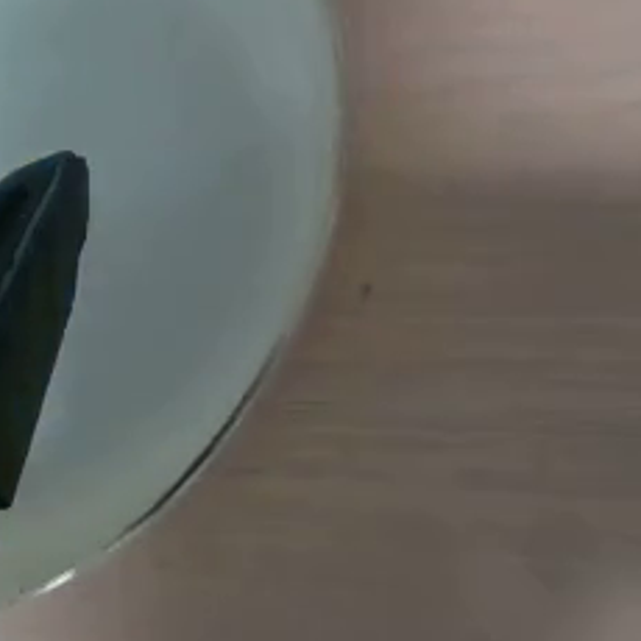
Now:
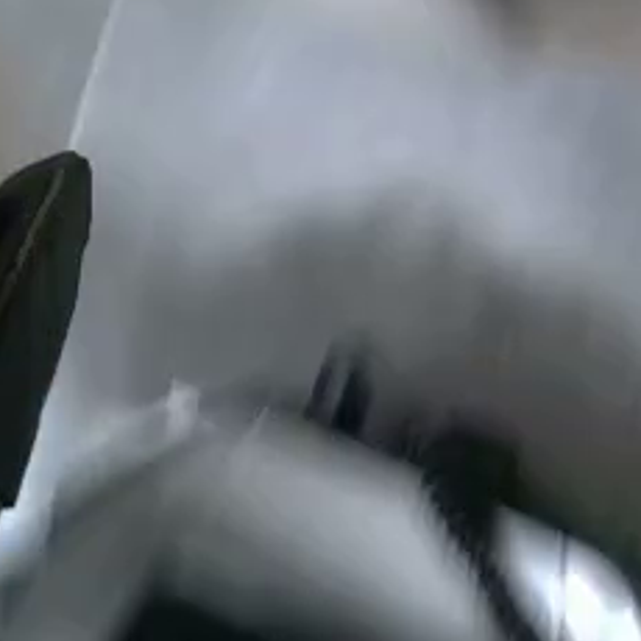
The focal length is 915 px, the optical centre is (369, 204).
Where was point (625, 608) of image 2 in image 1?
out of view
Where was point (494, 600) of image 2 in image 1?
out of view
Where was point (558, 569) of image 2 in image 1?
out of view
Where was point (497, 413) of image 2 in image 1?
out of view
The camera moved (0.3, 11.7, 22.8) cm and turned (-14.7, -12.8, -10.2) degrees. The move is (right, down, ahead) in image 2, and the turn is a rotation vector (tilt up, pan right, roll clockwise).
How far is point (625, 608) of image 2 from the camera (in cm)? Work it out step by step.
In image 1: out of view, so can't triangulate
Estimated depth ≈ 43.8 cm
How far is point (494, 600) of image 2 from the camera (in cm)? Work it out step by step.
In image 1: out of view, so can't triangulate
Estimated depth ≈ 44.9 cm
